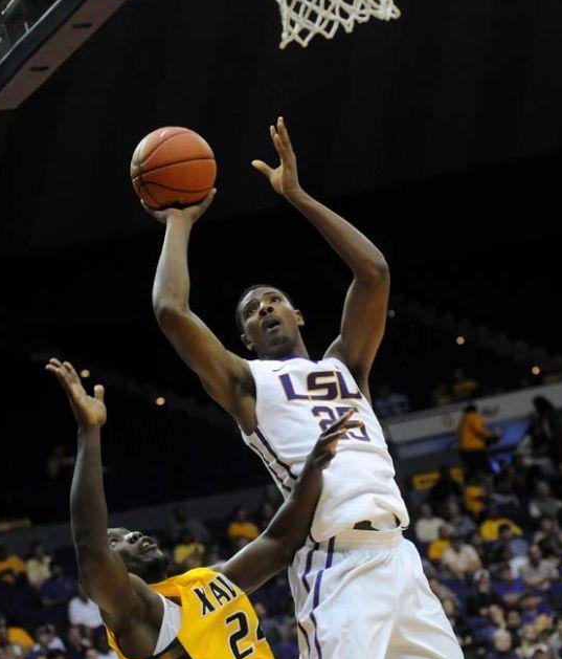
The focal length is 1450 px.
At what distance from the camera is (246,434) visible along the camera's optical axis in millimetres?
4697

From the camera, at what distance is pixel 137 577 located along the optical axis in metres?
4.26

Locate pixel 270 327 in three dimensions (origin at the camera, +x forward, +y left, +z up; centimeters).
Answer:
(482, 3, 1)

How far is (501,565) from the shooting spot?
42.6ft

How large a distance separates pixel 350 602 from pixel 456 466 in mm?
13715

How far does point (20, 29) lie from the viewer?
5564 mm

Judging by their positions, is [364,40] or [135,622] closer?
[135,622]

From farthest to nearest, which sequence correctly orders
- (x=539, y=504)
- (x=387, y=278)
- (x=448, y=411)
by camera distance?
(x=448, y=411), (x=539, y=504), (x=387, y=278)

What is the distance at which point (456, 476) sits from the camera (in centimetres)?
1673

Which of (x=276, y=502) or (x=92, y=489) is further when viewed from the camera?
(x=276, y=502)

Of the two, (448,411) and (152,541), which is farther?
(448,411)

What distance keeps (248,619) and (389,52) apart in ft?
39.3

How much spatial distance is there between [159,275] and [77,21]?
1321mm

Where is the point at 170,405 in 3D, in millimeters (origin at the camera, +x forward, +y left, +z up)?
(19409, 1486, -1023)

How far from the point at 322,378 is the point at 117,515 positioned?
449 inches

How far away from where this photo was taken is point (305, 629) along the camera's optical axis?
14.5 ft

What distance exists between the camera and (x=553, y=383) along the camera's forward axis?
1932cm

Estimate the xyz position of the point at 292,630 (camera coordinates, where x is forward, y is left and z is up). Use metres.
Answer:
(11.69, -0.09, -2.42)

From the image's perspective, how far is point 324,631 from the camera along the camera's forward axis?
4.34 metres

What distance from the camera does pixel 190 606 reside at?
4.32m

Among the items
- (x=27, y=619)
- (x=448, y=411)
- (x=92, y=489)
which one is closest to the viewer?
(x=92, y=489)

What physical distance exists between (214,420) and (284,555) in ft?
48.8

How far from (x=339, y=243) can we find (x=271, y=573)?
3.65ft
